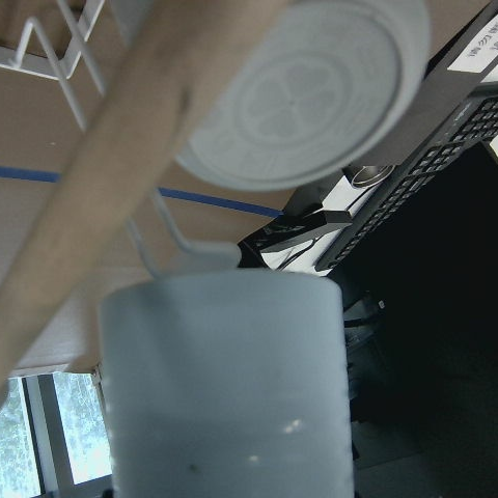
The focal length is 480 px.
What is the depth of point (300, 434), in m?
0.101
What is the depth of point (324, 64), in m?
0.090
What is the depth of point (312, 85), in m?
0.094
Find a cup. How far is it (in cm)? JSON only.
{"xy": [224, 368], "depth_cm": 9.9}
